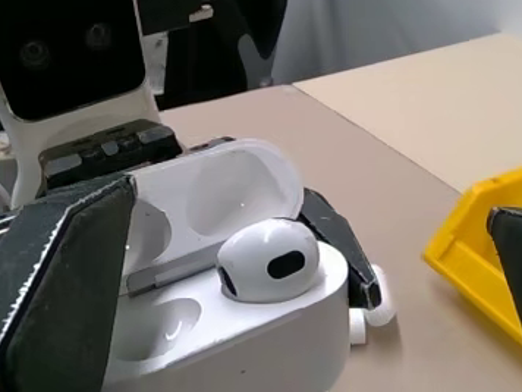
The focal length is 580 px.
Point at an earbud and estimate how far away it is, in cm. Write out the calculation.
Location: (267, 265)
Endpoints: (217, 261), (318, 261)
Span in pixels = 318 − 217 = 101 px
Physical span ≈ 1.9 cm
Depth = focal length × physical span / span in pixels = 580 × 1.9 / 101 = 10.9 cm
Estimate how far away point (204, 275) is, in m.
0.126
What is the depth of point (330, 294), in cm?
10.9
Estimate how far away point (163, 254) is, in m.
0.130
